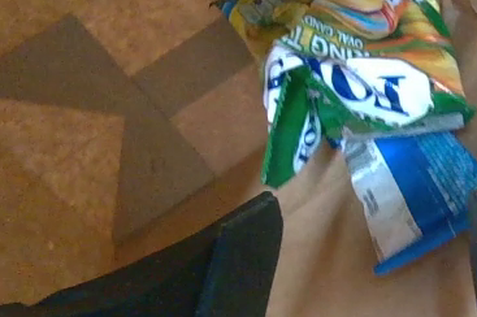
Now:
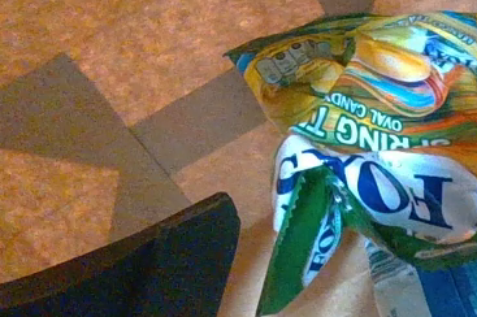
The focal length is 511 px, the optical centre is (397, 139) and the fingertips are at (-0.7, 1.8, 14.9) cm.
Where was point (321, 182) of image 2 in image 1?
[303, 82]
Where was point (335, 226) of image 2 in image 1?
[316, 127]
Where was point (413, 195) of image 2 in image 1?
[376, 90]
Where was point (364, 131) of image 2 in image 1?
[333, 47]
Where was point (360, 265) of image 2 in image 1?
[339, 175]
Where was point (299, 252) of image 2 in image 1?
[289, 146]
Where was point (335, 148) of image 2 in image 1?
[311, 56]
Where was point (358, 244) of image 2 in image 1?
[335, 159]
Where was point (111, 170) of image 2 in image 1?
[116, 116]
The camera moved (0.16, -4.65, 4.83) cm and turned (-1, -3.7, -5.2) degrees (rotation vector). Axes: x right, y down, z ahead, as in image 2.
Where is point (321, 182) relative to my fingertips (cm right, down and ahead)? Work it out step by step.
Match in image 1: (303, 82)
Lens distortion: small
Corrected for the turn = (303, 82) rotated by (1, 3.7, 5.2) degrees = (342, 67)
Shift in y = 67 - 182 = -115 px
Pixels from centre = 67 - 139 = -72 px
Depth = (focal length · move down - pixels from centre · move ahead) / shift = (511 · (-4.65) - (-72) · 4.83) / (-115) = (-2376.15 - (-347.76)) / (-115) = -2028.39 / (-115) = 17.6 cm
Right of the camera = (x - centre x) · depth / focal length = (321 - 397) · 17.6 / 511 = -2.6 cm
Down from the camera = (y - centre y) · depth / focal length = (182 - 139) · 17.6 / 511 = 1.5 cm
Offset = (right, down, depth) - fingertips = (-2.6, 1.5, 17.6) - (-0.7, 1.8, 14.9) = (-1.9, -0.3, 2.7) cm
Is that point where the fingertips would close? no
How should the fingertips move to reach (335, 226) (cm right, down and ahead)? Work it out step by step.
Match in image 1: (316, 127)
Lens distortion: small
Corrected for the turn = (316, 127) rotated by (1, 3.7, 5.2) degrees = (351, 112)
Shift in y = 112 - 226 = -114 px
Pixels from centre = 112 - 139 = -27 px
Depth = (focal length · move down - pixels from centre · move ahead) / shift = (511 · (-4.65) - (-27) · 4.83) / (-114) = (-2376.15 - (-130.41)) / (-114) = -2245.74 / (-114) = 19.7 cm
Right of the camera = (x - centre x) · depth / focal length = (335 - 397) · 19.7 / 511 = -2.4 cm
Down from the camera = (y - centre y) · depth / focal length = (226 - 139) · 19.7 / 511 = 3.4 cm
Offset = (right, down, depth) - fingertips = (-2.4, 3.4, 19.7) - (-0.7, 1.8, 14.9) = (-1.7, 1.6, 4.8) cm
Is that point where the fingertips would close? no
